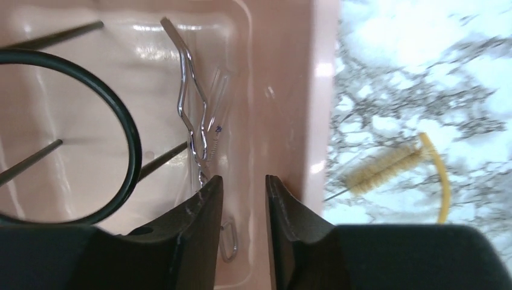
[request] how far in front of the tool tip is the tan bristle brush at 400,161, along the approach
In mm, please.
[reply] 99 mm
[request] For the tan bristle brush at 400,161, what's the left/right correction for the gripper in mm?
[reply] 173 mm to the right
